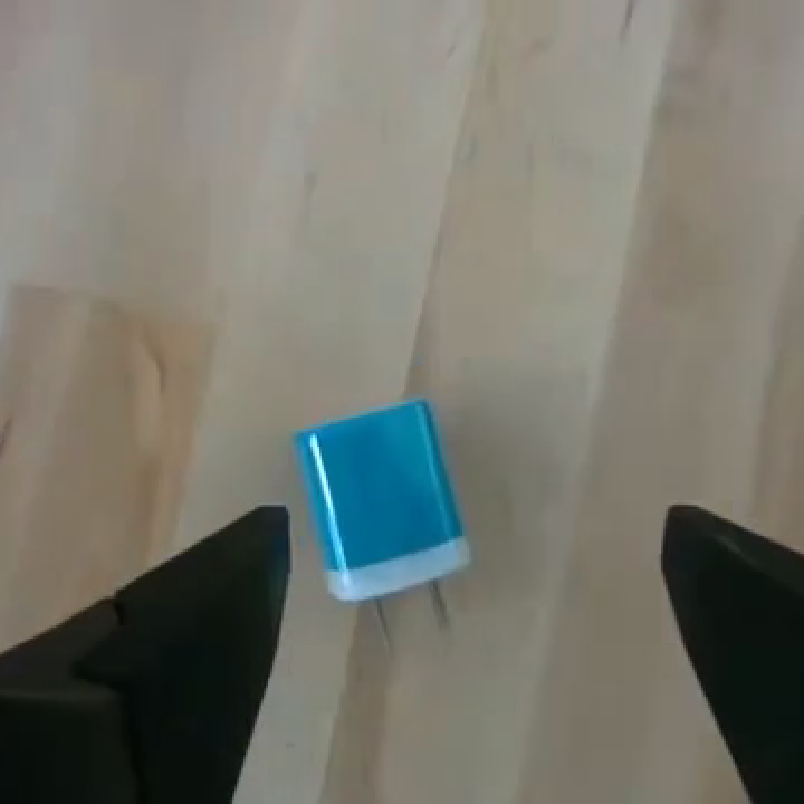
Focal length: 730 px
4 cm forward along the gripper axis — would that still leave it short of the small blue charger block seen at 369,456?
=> no
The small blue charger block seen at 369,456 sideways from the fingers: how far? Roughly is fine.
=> left: 2 cm
